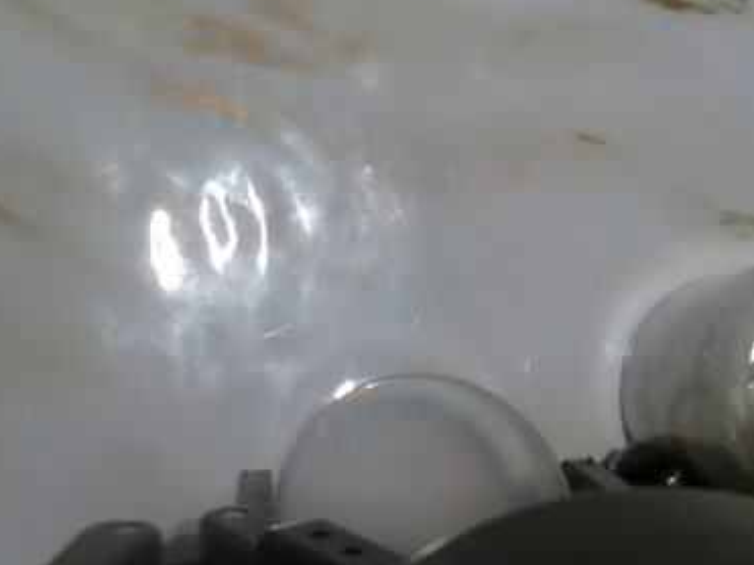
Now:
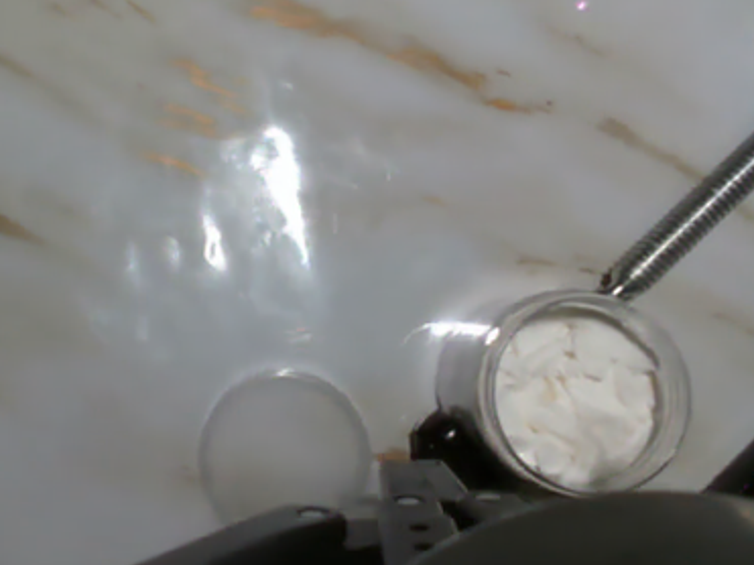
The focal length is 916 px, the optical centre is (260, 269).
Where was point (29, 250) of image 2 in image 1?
[4, 237]
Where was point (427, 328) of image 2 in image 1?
[595, 324]
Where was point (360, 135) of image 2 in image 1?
[477, 52]
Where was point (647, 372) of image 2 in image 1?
out of view
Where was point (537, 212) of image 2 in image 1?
[738, 151]
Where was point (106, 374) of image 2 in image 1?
[125, 415]
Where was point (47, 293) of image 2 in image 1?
[33, 298]
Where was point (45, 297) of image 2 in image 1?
[30, 304]
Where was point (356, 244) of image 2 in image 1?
[482, 208]
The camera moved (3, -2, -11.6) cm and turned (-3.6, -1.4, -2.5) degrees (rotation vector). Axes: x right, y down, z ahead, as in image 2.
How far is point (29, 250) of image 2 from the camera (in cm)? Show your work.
In image 1: (4, 237)
Lens distortion: small
With the camera's turn undone = (4, 237) rotated by (3.6, 1.4, 2.5) degrees = (30, 169)
Parallax in y = 169 - 250 = -81 px
Pixels from centre = 169 - 269 = -100 px
Depth = (focal length × move down - pixels from centre × move ahead) / parallax = (916 × (-2) - (-100) × (-11.6)) / (-81) = (-1832 - 1160) / (-81) = -2992 / (-81) = 36.9 cm
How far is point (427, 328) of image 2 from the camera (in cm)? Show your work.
In image 1: (595, 324)
Lens distortion: small
With the camera's turn undone = (595, 324) rotated by (3.6, 1.4, 2.5) degrees = (618, 282)
Parallax in x = 618 - 427 = 191 px
Pixels from centre = 618 - 260 = 358 px
Depth = (focal length × move right - pixels from centre × move ahead) / parallax = (916 × 3 - 358 × (-11.6)) / 191 = (2748 - (-4152.8)) / 191 = 6900.8 / 191 = 36.1 cm
